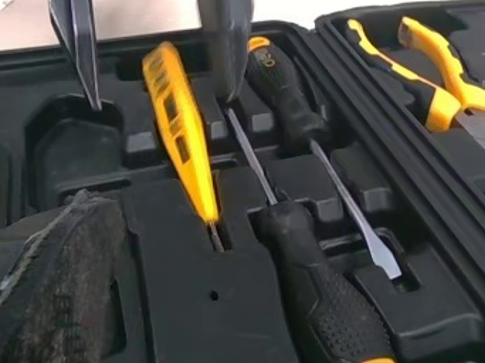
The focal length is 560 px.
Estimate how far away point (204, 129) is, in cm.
24.3
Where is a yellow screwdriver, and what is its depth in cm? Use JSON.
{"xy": [177, 119], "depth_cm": 23.5}
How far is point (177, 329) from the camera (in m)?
0.162
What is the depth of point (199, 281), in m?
0.176
